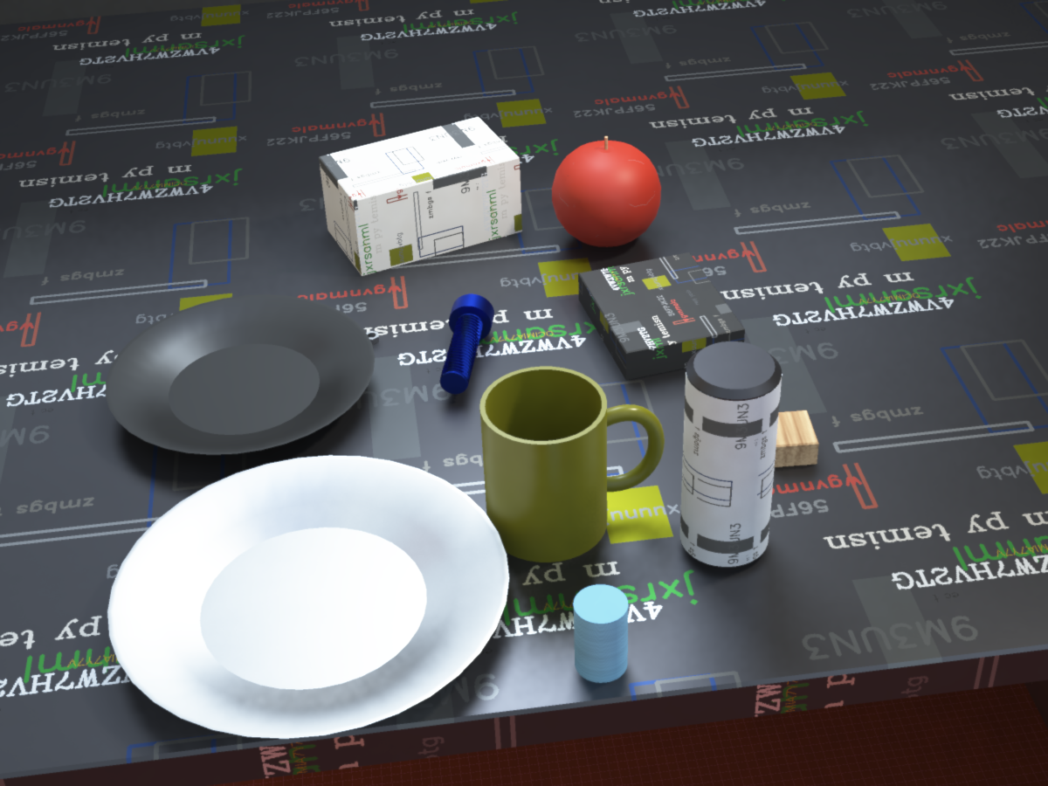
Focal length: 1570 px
1. Please report the distance between the lens and the mug at (558, 476). Measure in centimeters. Just the number.
90.5
2. How far are the bolt at (465, 340) and the mug at (558, 476) from each other? Measure in centimeters. Just the number.
21.2
3. Estimate the distance that separates the cylinder at (601, 633) and the can at (728, 452). Measure in centimeters. Just the number.
12.5
4. Quick sanity check: the point at (481, 704) more than 130 cm out from the camera? (Y/N)
N.
5. Along the viewing direction, how far away is the point at (584, 327)? Measure in centimeters. Just the number.
113.9
6. How far does the camera sit from the point at (911, 641)? Measure in centimeters. Just the number.
88.4
7. How far apart are the point at (584, 327) and the point at (502, 116) in real space, point to point? Measure in centimeters. Just the number.
33.9
8. Are the camera and the bolt at (465, 340) separated by more than 140 cm? (Y/N)
N.
